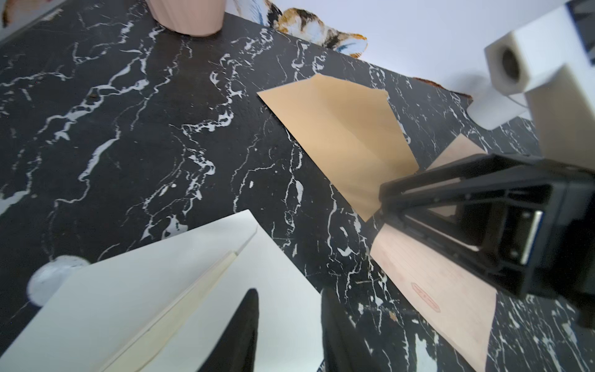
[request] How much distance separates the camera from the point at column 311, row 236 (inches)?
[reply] 8.3 inches.
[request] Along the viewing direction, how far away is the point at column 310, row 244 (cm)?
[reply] 20.6 centimetres.
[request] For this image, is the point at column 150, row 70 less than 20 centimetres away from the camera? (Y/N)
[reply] N.
